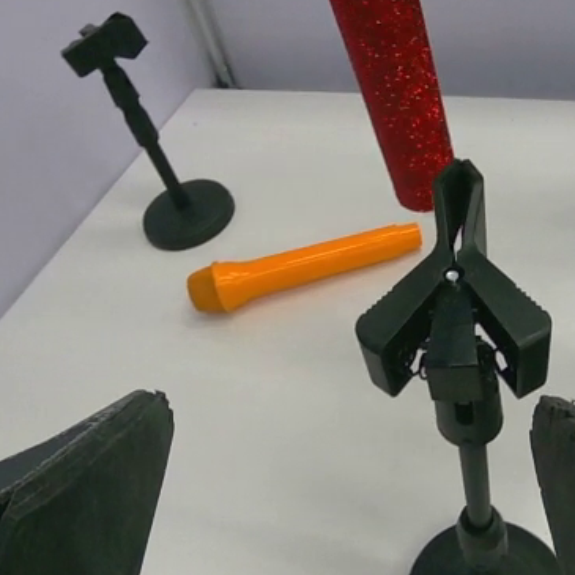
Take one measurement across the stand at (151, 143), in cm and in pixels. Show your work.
Real size ≈ 23.2 cm
Endpoints: (93, 26), (202, 243)
Size in the image = √((202 - 93)² + (243 - 26)²) = 243 px
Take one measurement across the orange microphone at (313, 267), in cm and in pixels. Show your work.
Real size ≈ 22.7 cm
Endpoints: (190, 293), (419, 245)
Size in the image = √((419 - 190)² + (293 - 245)²) = 234 px
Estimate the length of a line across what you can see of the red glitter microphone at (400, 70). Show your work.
Real size ≈ 3.6 cm
Endpoints: (360, 85), (431, 60)
Size in the image = √((431 - 360)² + (85 - 60)²) = 75 px
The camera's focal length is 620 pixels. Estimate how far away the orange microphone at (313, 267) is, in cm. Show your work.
Depth = focal length × real size / size in the image = 620 × 22.7 / 234 = 60.1 cm
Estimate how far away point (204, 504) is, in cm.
49.3
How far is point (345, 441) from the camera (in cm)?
50.4
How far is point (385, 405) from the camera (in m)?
0.518
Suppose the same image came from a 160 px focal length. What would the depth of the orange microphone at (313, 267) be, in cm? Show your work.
Depth = focal length × real size / size in the image = 160 × 22.7 / 234 = 15.5 cm
